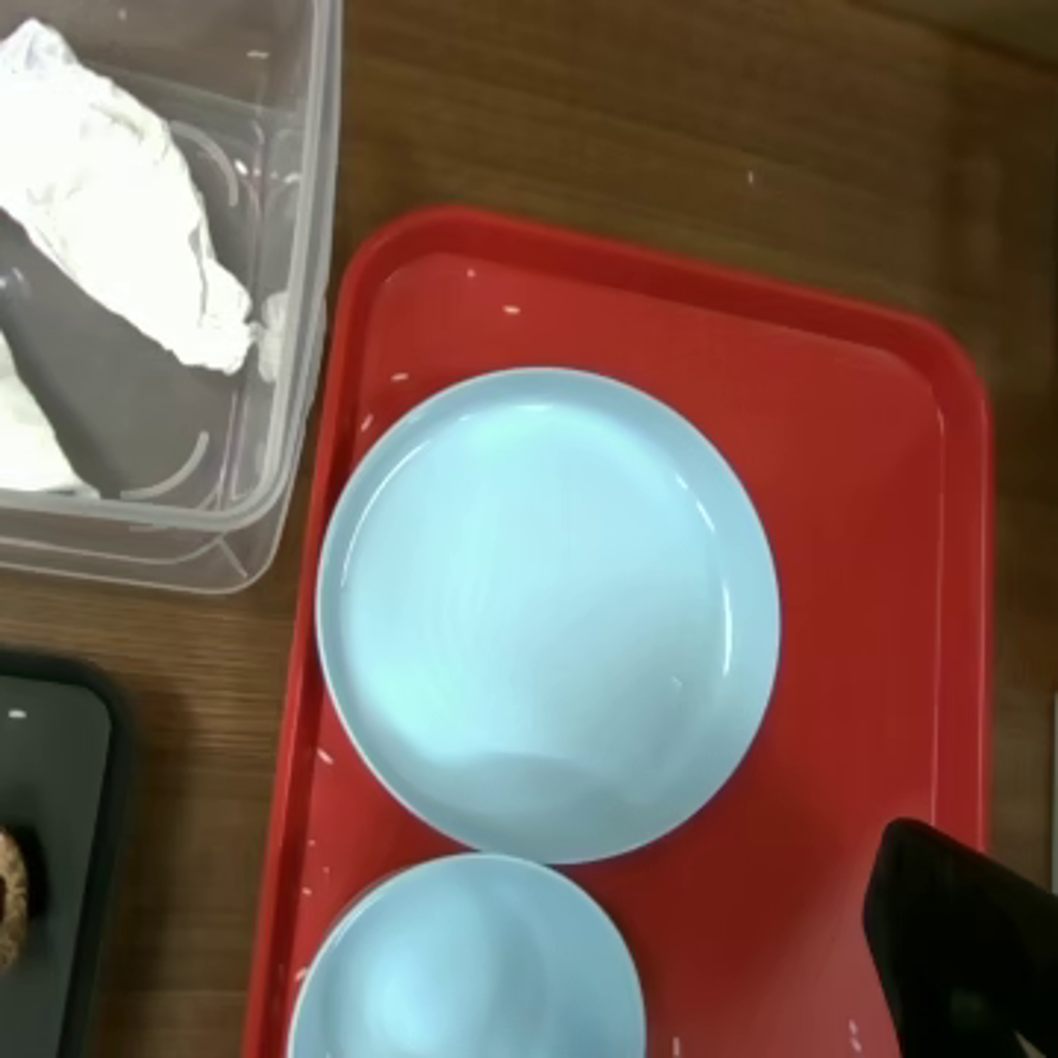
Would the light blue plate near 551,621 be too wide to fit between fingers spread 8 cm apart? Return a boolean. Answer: true
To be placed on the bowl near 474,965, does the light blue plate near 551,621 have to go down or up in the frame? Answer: down
